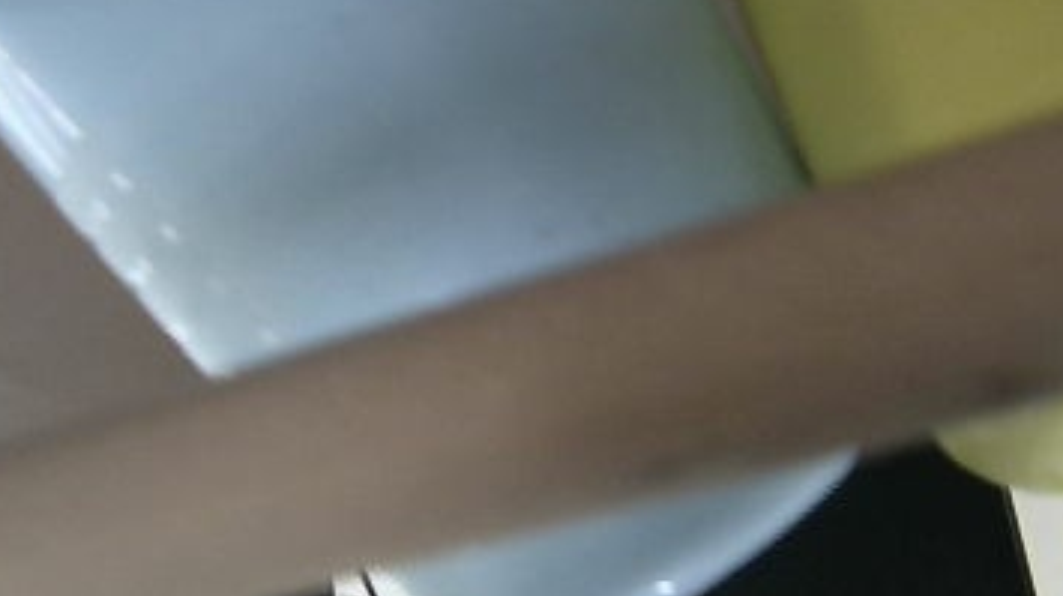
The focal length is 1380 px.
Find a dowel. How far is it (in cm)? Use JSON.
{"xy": [959, 283], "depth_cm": 6.1}
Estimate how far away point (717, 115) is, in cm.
13.1
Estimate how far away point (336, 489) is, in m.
0.07
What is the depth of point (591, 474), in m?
0.07
